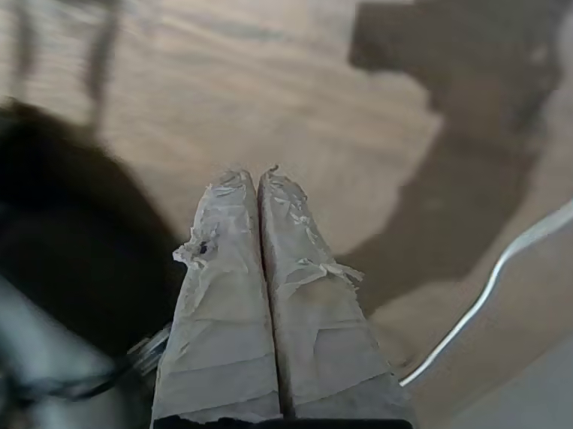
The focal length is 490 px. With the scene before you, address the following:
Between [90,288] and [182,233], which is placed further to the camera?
[182,233]

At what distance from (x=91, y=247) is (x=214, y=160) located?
17.2 cm

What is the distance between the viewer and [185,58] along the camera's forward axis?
1.615 feet

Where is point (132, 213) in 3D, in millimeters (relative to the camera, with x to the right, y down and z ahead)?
(-208, -2, 627)

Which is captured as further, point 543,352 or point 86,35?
point 543,352

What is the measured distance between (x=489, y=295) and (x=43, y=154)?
56.8 centimetres

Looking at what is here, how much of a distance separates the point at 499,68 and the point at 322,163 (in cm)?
18.7

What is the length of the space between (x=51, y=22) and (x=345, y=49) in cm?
30.9

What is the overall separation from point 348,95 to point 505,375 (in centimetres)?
45.8

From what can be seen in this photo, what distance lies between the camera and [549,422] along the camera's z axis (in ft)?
2.138

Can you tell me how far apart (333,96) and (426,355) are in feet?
1.312

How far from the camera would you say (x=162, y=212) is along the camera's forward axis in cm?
61.9

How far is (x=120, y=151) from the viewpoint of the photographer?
57.1 cm

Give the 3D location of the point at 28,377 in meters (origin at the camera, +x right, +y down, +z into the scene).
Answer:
(-0.266, 0.170, 0.463)

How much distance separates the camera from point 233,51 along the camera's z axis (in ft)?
1.584

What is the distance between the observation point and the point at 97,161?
1.916 feet

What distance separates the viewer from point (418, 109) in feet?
1.630

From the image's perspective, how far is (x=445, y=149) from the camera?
518 millimetres

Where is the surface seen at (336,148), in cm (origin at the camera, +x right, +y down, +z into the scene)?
(5.1, -7.1, 53.2)

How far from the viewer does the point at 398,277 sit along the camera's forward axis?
2.055 feet

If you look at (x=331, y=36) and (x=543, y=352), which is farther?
(x=543, y=352)
